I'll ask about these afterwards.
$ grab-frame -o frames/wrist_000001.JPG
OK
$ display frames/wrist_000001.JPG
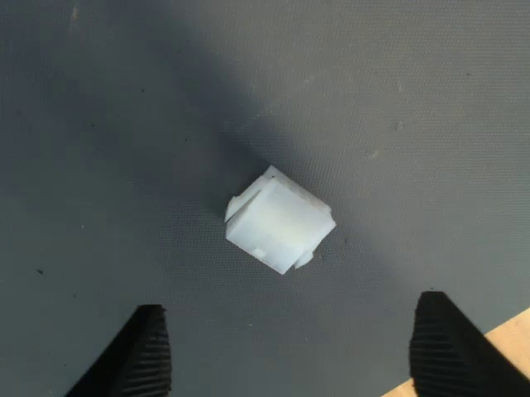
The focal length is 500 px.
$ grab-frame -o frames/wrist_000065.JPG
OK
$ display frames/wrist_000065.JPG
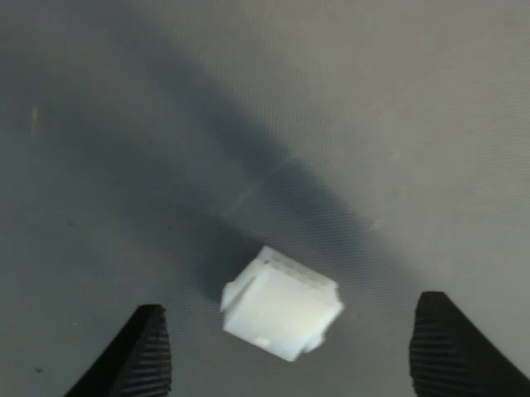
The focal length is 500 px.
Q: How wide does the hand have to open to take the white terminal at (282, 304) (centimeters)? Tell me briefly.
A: 2.9 centimeters or so.
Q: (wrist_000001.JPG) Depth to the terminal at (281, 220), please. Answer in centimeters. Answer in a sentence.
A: I'd say 14.6 centimeters.
